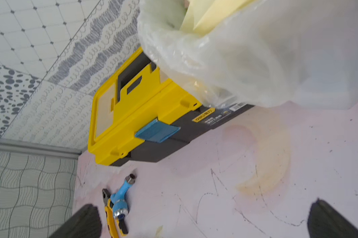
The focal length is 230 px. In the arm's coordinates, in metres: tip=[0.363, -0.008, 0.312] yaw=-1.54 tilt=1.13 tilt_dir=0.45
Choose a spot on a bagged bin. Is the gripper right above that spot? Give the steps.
Bagged bin: at (301, 51)
Going straight down, the gripper lands at: (354, 220)
Gap right in the picture ≈ 0.037 m (measured in the arm's xy plane; from this camera angle, the point appears left of the landing spot)
Gap up in the picture ≈ 0.103 m
Picture right, in the arm's axes = (cos(yaw), sin(yaw)) = (cos(-1.54), sin(-1.54)) = (0.031, -1.000)
Picture up, in the arm's axes = (-sin(yaw), cos(yaw)) = (1.000, 0.031)
Move = gap right · picture right + gap up · picture up = 0.037 · (0.031, -1.000) + 0.103 · (1.000, 0.031) = (0.104, -0.034) m
Goal = tip + move = (0.363, -0.008) + (0.104, -0.034) = (0.467, -0.042) m
Distance to move = √(0.104² + (-0.034)²) = 0.109 m
Lined up (within 0.02 m)? 0.109 ≥ 0.02, so no
